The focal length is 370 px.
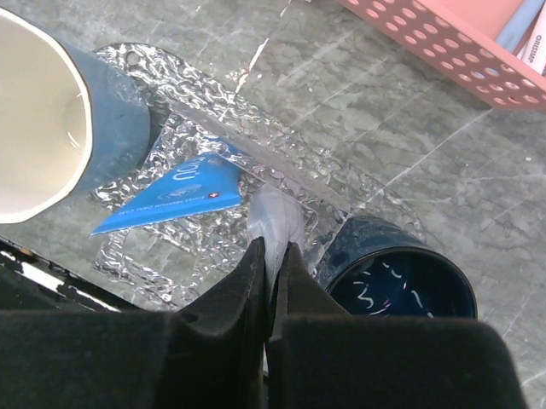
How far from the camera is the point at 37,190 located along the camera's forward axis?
0.578 ft

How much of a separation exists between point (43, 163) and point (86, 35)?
10.0 centimetres

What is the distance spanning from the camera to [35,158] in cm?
20.2

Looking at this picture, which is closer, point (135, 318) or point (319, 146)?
point (135, 318)

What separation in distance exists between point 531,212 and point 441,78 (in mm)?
128

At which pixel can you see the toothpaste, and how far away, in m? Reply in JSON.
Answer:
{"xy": [178, 198], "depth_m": 0.137}

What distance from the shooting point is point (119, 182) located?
10.59 inches

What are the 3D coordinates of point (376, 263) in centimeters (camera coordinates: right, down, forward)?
(7.6, 4.4, 26.9)

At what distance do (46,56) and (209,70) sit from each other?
10.6 cm

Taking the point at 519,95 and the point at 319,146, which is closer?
the point at 519,95

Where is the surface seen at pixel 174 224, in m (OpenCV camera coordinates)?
(-0.072, 0.015, 0.274)

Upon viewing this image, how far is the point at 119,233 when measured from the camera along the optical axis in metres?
0.275

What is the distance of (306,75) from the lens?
256 mm

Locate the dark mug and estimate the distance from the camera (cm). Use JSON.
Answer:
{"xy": [399, 285], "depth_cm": 26.0}

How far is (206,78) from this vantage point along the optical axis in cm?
25.6

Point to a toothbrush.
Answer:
(277, 220)

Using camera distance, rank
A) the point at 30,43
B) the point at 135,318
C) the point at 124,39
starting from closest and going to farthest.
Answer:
the point at 135,318 < the point at 30,43 < the point at 124,39

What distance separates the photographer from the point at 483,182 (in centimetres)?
27.3

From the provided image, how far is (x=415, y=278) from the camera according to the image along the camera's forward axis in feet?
0.804

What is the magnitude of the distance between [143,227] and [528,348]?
1.078ft

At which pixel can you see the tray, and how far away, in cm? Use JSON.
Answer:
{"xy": [212, 101], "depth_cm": 25.8}
